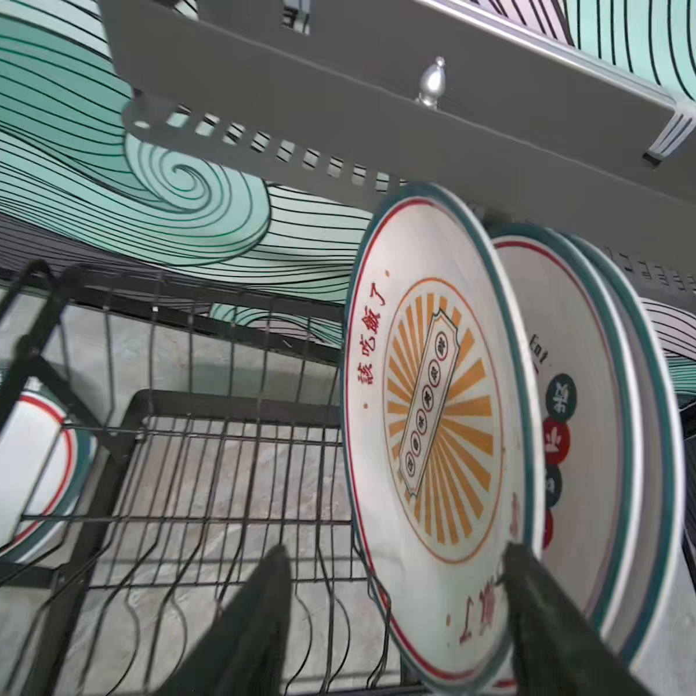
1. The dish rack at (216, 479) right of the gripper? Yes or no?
no
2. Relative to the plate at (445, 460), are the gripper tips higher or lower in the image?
lower
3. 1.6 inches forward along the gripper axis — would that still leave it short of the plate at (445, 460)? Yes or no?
yes
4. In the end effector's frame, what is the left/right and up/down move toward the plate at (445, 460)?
right 0.9 inches, down 1.5 inches
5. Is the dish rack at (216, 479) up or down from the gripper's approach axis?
down
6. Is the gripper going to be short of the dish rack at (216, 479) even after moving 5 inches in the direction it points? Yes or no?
yes
